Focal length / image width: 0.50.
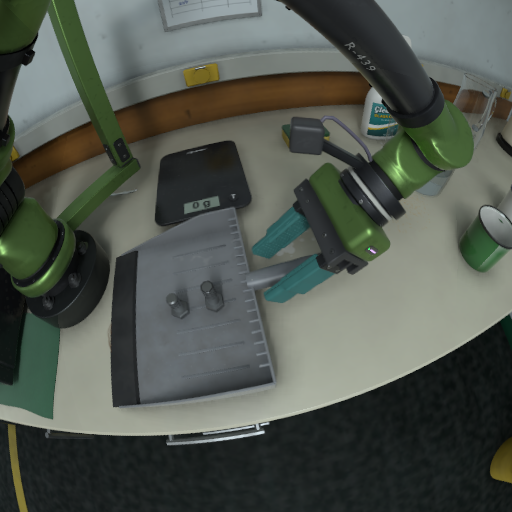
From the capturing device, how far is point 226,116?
0.625 meters

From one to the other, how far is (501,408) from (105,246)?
1.882m

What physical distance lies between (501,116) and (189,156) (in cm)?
139.8

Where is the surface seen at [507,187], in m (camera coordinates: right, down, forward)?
(0.669, -0.182, 0.430)

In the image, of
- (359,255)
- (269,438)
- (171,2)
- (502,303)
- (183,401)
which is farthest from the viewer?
(269,438)

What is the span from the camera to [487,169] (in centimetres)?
47.0

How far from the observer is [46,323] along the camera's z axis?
32.8 cm

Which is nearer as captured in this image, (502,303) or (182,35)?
(502,303)

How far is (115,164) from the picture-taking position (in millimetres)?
382

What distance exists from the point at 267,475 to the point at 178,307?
1.033 m

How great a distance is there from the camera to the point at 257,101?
1.985 ft

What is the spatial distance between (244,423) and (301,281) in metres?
0.175

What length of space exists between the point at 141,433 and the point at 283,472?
0.958m

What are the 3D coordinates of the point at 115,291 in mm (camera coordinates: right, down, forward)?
(-218, 55, 355)

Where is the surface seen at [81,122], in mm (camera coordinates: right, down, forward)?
(-443, -339, 484)

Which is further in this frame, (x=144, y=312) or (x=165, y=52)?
(x=165, y=52)

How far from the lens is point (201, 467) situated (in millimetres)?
853

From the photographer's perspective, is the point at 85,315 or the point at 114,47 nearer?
the point at 85,315

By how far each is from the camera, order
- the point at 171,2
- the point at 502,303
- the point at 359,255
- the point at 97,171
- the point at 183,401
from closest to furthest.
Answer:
the point at 359,255 → the point at 183,401 → the point at 502,303 → the point at 171,2 → the point at 97,171

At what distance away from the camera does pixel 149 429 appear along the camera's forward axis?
244 mm

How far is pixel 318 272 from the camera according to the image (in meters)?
0.231

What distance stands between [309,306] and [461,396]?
1308mm

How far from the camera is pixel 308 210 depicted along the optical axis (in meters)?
0.237
